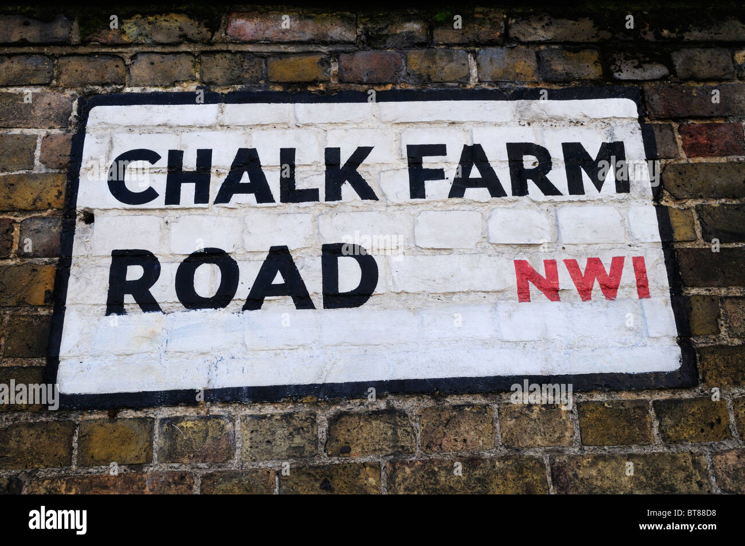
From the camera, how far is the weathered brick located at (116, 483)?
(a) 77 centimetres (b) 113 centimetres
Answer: a
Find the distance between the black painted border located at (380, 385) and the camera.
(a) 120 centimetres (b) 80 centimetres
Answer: b
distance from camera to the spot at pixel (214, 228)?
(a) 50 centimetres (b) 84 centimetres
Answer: b
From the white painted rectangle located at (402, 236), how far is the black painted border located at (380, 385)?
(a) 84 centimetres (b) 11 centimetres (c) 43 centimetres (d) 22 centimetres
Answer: d
